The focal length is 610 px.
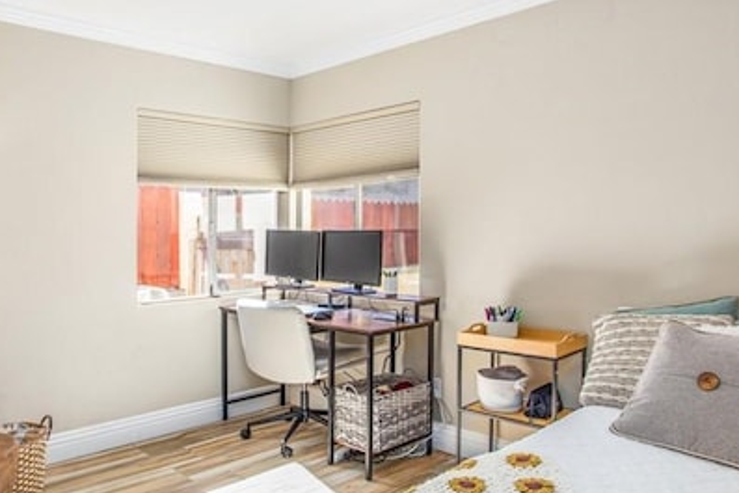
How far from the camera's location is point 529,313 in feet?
10.4

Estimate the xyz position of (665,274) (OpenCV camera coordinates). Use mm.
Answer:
(1261, 120, 2719)

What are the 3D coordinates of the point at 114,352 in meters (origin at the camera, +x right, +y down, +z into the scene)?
(-1.54, 0.64, 3.53)

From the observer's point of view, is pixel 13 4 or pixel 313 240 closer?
pixel 13 4

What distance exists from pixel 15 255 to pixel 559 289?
2.83 metres

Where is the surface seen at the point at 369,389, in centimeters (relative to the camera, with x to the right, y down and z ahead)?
(-1, 74, 314)

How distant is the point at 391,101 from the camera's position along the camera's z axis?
3780 millimetres

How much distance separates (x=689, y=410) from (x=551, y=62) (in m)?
1.85

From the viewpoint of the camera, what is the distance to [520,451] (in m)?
1.88

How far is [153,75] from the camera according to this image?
3664mm

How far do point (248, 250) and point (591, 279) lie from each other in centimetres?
243

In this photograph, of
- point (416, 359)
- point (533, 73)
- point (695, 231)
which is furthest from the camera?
point (416, 359)

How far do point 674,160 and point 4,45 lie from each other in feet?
10.9

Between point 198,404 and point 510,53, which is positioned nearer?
point 510,53

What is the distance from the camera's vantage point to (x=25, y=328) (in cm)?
315

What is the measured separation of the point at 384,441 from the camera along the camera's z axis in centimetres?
326

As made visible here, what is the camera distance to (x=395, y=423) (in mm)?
3314

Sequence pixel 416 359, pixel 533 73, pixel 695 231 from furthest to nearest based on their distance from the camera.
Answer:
pixel 416 359, pixel 533 73, pixel 695 231

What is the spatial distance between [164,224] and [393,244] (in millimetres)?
1535

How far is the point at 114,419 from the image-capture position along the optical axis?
3.51 m

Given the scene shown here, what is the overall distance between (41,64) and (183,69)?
0.87 metres

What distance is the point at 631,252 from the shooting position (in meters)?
2.82

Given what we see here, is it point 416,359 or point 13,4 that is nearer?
point 13,4
